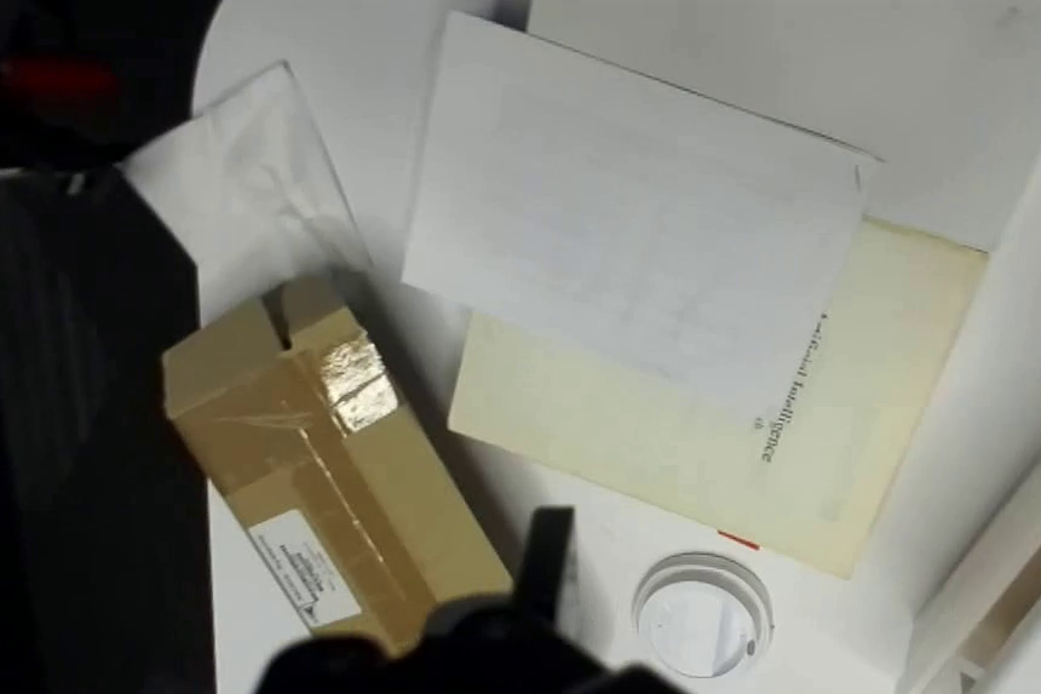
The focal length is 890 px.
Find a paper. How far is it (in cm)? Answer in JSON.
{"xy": [636, 219], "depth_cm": 43.4}
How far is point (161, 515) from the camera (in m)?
1.542
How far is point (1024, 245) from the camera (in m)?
0.429
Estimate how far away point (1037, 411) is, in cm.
45.3
